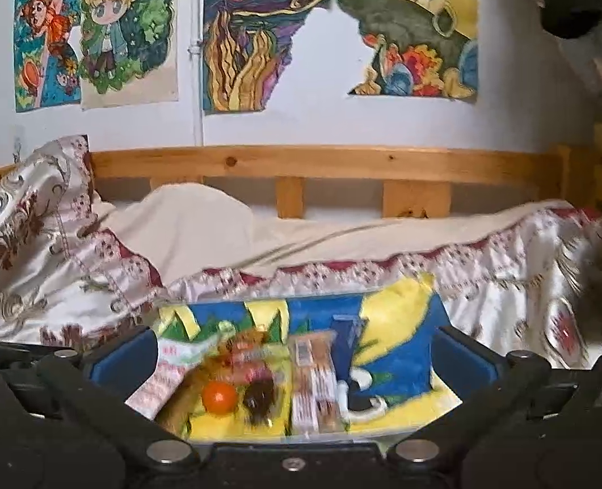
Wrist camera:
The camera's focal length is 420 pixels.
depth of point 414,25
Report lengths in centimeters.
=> 65.9
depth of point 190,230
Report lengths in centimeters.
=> 68.8
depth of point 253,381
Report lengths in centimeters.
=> 38.0
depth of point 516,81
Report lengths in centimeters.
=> 64.9
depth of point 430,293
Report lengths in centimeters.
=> 48.9
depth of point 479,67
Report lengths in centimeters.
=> 65.8
